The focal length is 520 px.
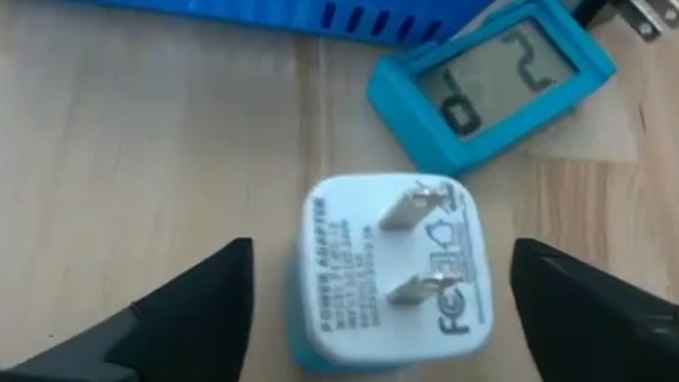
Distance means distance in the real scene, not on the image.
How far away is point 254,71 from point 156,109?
2.8 cm

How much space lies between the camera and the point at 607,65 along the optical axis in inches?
5.70

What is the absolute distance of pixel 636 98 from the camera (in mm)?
161

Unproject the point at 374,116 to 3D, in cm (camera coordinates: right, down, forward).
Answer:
(1.0, -2.1, 14.2)

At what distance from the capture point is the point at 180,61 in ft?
0.452

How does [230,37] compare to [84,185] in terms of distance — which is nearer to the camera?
[84,185]

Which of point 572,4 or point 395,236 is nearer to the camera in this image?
point 395,236

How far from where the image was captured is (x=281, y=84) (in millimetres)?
141

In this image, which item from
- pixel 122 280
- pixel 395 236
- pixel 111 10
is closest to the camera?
pixel 395 236

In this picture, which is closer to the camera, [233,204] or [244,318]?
[244,318]

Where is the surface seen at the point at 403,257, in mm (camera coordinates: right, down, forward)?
(11, 12, 93)

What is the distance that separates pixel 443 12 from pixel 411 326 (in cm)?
7.8

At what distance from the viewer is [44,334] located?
111mm

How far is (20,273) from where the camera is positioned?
114 millimetres

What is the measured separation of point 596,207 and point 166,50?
126mm

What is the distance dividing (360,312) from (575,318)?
0.035 meters

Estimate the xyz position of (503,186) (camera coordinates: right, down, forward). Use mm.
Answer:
(45, -1, 143)

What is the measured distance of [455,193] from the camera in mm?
98

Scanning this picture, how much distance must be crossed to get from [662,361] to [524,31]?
0.107 m

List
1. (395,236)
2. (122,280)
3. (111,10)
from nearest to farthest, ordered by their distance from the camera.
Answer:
(395,236) → (122,280) → (111,10)

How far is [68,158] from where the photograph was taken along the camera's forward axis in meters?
0.124

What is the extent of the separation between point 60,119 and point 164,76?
0.090 ft

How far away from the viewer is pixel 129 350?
0.203ft
